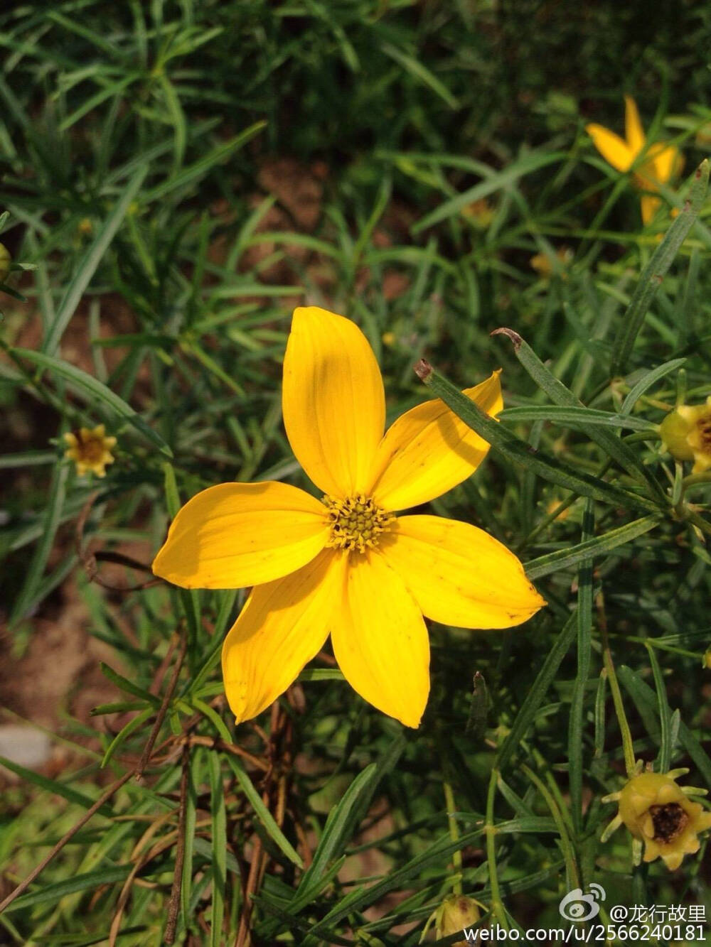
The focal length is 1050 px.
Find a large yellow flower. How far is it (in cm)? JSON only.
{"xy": [349, 534], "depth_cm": 14.9}
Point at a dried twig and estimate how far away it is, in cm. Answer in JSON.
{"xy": [162, 710], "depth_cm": 14.8}
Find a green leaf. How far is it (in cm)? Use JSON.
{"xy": [526, 450], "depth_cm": 13.5}
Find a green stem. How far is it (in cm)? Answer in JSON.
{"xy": [616, 690], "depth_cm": 14.4}
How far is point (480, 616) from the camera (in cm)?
14.1
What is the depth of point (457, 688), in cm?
17.5
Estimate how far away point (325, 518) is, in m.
0.151
